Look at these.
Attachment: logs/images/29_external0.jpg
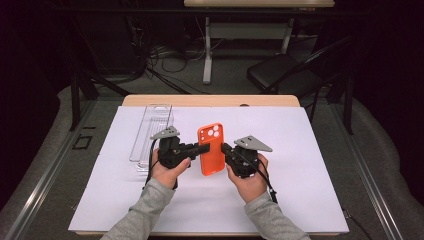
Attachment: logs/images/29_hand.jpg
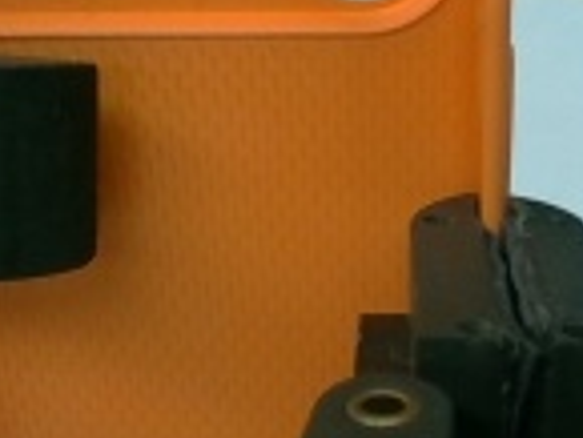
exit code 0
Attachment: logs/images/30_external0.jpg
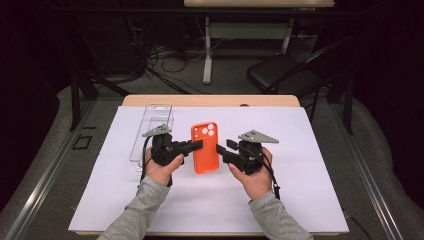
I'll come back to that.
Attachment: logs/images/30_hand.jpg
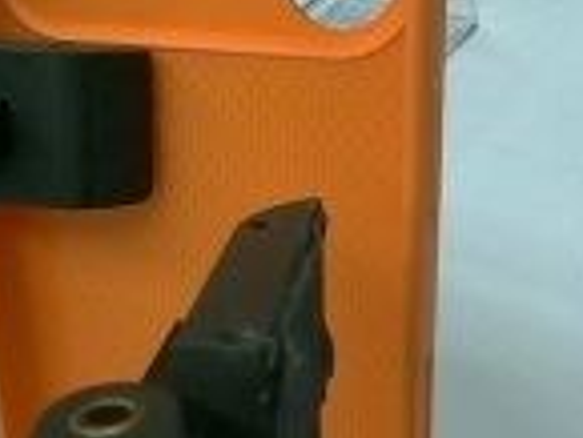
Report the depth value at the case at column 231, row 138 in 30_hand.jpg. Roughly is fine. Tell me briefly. The depth is 13 centimetres.
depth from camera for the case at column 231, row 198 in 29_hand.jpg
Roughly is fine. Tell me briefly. Close to 10 centimetres.
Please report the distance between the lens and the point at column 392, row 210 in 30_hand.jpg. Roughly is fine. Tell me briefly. It's about 12 centimetres away.
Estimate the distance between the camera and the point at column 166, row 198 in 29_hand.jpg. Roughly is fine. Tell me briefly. It's 11 centimetres away.
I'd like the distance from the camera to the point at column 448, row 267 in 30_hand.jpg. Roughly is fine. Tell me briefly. Its depth is about 32 centimetres.
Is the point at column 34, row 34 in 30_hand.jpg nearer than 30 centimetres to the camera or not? yes
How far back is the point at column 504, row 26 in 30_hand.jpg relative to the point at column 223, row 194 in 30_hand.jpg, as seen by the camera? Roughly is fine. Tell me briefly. Roughly 28 centimetres.
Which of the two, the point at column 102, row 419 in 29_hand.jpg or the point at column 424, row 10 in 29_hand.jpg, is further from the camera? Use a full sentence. The farther one is the point at column 102, row 419 in 29_hand.jpg.
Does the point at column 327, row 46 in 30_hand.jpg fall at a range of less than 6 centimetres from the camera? no
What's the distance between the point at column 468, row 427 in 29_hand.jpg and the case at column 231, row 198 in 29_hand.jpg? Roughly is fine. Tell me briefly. Looks like 4 centimetres.
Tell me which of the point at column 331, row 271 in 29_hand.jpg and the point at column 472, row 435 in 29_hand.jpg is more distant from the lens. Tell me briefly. That's the point at column 331, row 271 in 29_hand.jpg.
